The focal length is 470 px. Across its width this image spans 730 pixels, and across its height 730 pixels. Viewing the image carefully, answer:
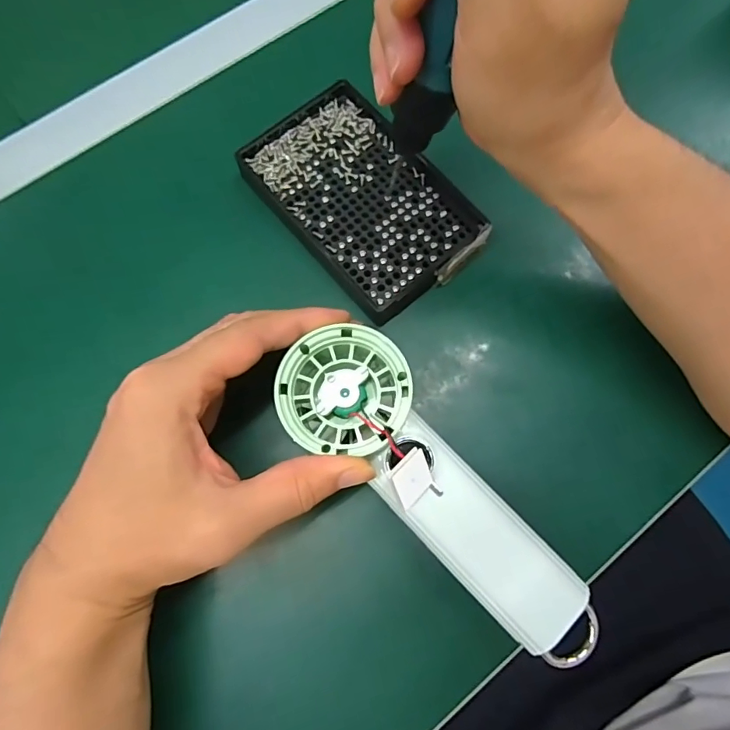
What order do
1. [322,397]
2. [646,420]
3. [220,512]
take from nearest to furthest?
[220,512] → [322,397] → [646,420]

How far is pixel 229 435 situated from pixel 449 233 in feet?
0.613

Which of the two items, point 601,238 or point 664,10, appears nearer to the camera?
point 601,238

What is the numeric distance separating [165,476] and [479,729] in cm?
32.3

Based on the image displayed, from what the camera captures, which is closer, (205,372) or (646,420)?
(205,372)

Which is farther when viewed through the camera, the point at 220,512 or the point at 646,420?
the point at 646,420

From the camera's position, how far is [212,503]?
185mm

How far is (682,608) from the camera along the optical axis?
0.358m

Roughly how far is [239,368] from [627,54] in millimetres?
398

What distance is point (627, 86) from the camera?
0.365 m

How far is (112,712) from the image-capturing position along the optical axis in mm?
191

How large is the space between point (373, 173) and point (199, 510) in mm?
219

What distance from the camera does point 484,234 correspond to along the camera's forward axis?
275mm

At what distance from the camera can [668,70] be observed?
0.354 meters

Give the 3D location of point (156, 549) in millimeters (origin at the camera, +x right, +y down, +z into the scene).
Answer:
(-76, 68, 179)

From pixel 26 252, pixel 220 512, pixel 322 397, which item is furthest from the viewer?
pixel 26 252

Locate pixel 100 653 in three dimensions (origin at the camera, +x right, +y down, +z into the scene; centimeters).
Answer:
(-10.2, 11.1, 18.8)

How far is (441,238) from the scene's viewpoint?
0.929 ft

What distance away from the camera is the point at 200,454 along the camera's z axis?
0.631ft

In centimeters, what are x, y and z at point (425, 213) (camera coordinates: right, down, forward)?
(3.7, -9.2, 28.7)

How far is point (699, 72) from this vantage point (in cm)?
34.7

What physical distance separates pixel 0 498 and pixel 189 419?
0.737ft

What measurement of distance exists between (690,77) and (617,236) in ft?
0.860
